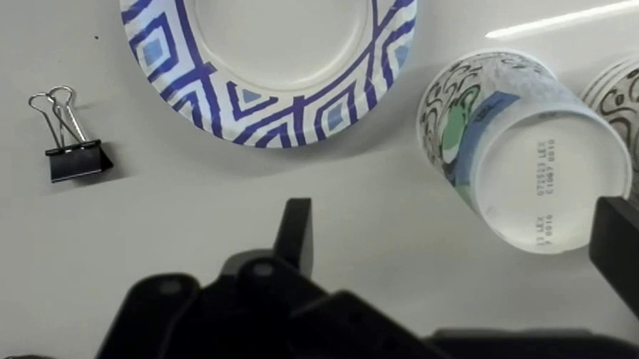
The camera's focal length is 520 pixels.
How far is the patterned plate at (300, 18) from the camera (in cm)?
26.5
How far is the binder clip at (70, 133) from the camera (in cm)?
31.5
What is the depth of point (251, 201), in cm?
33.0
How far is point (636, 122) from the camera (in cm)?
25.1
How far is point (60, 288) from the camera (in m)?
0.35
